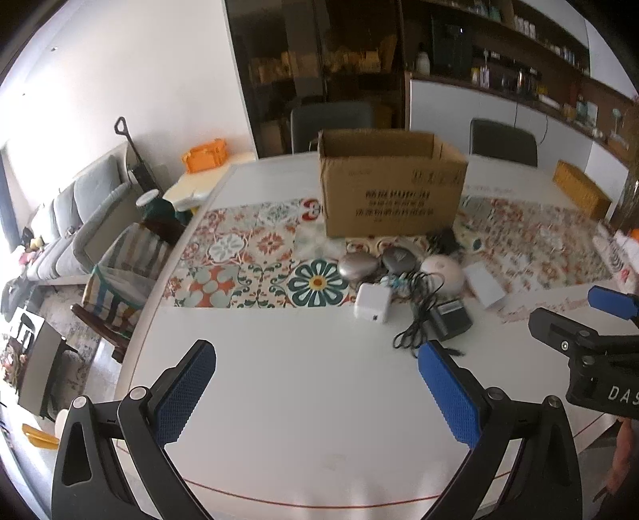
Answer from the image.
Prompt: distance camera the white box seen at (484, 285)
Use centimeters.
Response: About 30.8cm.

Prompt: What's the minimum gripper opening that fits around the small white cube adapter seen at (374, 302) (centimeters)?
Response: Probably around 4.5cm.

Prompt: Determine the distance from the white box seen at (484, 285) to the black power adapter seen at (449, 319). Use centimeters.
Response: 10.3cm

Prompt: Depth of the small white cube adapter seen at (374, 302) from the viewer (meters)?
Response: It's about 0.302m away.

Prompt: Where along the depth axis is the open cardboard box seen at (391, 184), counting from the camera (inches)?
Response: Somewhere near 13.1in.

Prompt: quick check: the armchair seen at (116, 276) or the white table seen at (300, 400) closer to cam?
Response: The white table is nearer.

